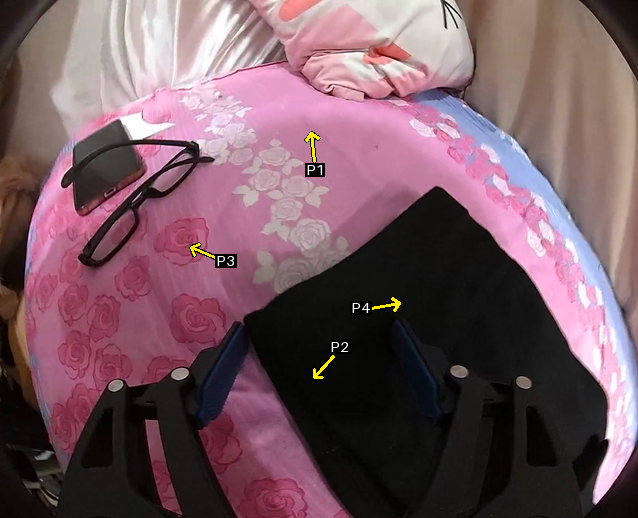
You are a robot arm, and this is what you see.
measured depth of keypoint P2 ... 100 mm
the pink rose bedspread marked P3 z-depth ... 135 mm
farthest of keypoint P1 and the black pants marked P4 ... Keypoint P1
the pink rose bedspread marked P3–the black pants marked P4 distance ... 122 mm
